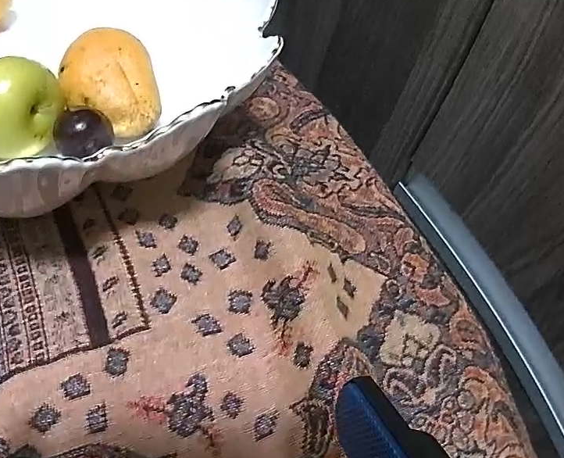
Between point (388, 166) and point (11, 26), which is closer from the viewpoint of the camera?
point (11, 26)

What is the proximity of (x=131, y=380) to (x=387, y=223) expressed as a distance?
0.496ft

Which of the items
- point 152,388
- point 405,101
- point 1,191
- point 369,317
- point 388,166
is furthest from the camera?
point 388,166

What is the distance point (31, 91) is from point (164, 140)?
0.238 ft

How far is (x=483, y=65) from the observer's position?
28.9 cm

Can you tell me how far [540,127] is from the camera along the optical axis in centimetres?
26.8

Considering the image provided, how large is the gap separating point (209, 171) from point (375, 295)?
0.324ft

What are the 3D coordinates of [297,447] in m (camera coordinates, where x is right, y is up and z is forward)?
(0.009, -0.078, 0.162)

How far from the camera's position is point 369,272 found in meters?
0.225

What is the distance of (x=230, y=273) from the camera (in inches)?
8.00

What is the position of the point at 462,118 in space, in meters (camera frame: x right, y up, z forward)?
(0.130, 0.076, 0.319)

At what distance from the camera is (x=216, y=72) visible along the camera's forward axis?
0.230 meters

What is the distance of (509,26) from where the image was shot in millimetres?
261

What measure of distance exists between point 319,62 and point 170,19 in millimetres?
172

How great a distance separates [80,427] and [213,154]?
5.69 inches

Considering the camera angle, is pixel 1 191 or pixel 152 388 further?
pixel 152 388

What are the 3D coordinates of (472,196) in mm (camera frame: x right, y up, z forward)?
(141, 24, 331)

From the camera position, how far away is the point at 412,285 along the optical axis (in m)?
0.227

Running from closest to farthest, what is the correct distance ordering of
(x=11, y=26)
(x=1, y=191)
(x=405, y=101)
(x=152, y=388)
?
(x=1, y=191), (x=152, y=388), (x=11, y=26), (x=405, y=101)

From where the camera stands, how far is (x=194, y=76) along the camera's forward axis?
24.2 centimetres

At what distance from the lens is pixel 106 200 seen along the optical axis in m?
0.209

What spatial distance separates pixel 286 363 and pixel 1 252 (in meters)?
0.127
